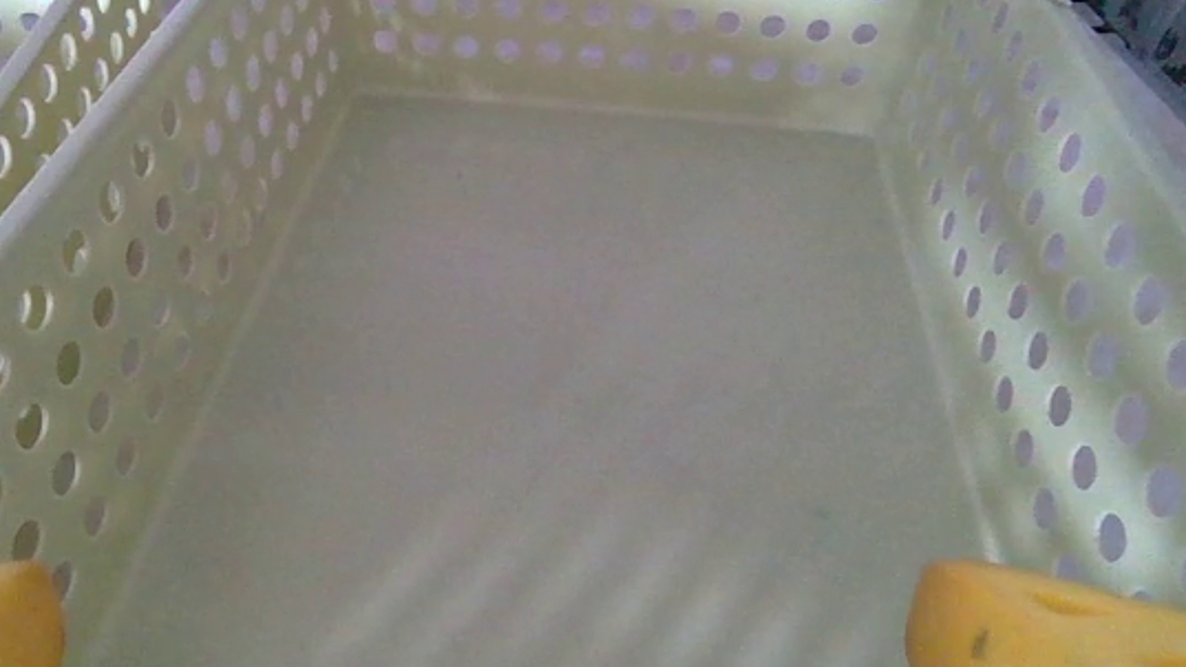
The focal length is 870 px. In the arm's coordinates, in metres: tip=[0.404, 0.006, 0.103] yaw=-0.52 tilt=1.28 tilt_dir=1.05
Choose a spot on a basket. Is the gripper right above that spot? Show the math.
Basket: at (489, 374)
Where the gripper would land: below the picture
Error right in the picture ≈ 0.000 m
Error up in the picture ≈ 0.106 m
Picture right, in the arm's axes = (cos(yaw), sin(yaw)) = (cos(-0.52), sin(-0.52)) = (0.868, -0.497)
Picture up, in the arm's axes = (-sin(yaw), cos(yaw)) = (0.497, 0.868)
Move = error right · picture right + error up · picture up = 0.000 · (0.868, -0.497) + 0.106 · (0.497, 0.868) = (0.053, 0.092) m
Goal = tip + move = (0.404, 0.006) + (0.053, 0.092) = (0.457, 0.098) m
Distance to move = √(0.053² + 0.092²) = 0.106 m
Lined up (within 0.02 m)? 0.106 ≥ 0.02, so no
